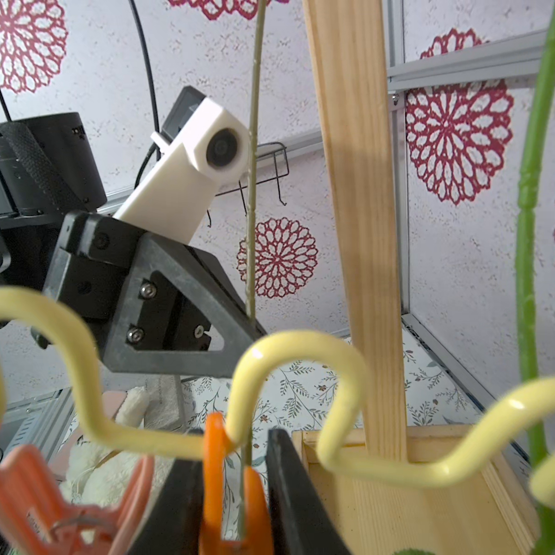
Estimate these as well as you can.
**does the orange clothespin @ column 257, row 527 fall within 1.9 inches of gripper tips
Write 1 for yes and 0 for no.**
1

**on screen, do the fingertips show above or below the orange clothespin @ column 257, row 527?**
above

